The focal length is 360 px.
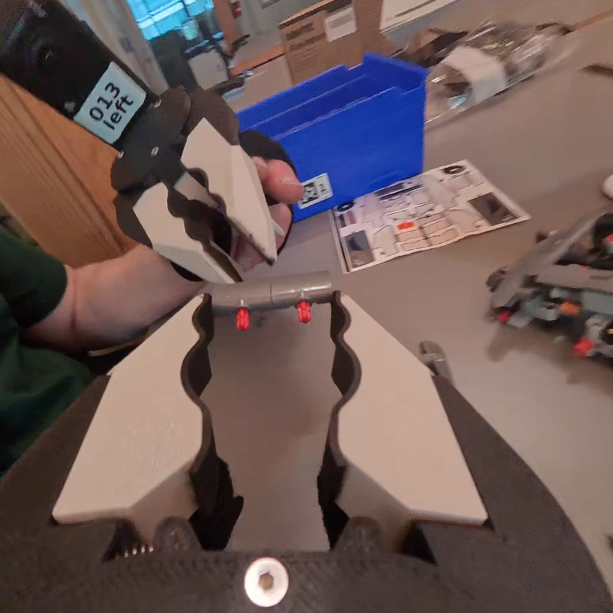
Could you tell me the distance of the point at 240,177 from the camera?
0.560 ft

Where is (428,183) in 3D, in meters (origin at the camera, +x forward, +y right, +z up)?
(0.434, 0.133, 0.137)

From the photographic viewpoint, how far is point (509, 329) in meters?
0.259

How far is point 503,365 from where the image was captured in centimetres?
23.9

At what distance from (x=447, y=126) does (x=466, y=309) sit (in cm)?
35.6

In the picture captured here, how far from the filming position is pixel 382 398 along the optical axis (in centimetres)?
8.6

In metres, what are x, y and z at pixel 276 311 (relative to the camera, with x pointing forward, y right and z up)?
(0.348, -0.030, -0.005)

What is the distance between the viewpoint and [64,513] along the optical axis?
0.181 feet

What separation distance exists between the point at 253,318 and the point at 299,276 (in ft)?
0.691

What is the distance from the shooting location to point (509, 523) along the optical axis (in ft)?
0.203

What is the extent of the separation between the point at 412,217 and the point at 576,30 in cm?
51.1

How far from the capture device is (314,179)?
1.415 feet

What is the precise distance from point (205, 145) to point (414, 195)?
293 millimetres

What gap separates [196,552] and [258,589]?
0.010m

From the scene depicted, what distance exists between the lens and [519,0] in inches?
34.40

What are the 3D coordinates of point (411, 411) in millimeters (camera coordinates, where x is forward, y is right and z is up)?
(83, 23, -24)

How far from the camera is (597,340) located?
8.42 inches
